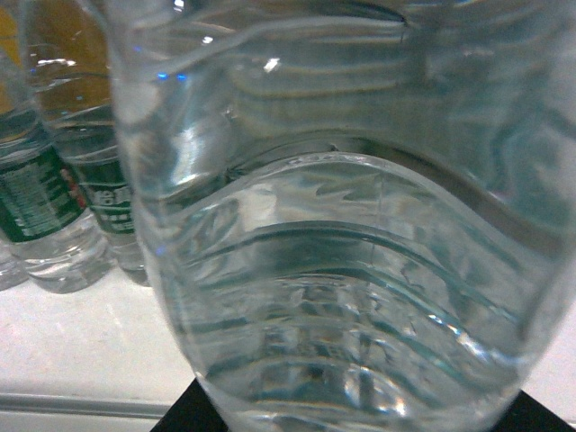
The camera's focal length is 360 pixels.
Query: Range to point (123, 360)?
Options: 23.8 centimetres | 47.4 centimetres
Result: 23.8 centimetres
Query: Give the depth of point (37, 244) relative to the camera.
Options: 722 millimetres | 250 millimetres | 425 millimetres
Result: 250 millimetres
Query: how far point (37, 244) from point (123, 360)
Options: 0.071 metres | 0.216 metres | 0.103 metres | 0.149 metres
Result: 0.103 metres
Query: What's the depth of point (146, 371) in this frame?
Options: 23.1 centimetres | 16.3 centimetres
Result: 23.1 centimetres
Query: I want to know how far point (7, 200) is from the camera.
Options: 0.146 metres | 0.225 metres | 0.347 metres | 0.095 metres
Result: 0.225 metres
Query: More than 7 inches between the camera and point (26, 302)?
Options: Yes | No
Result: Yes
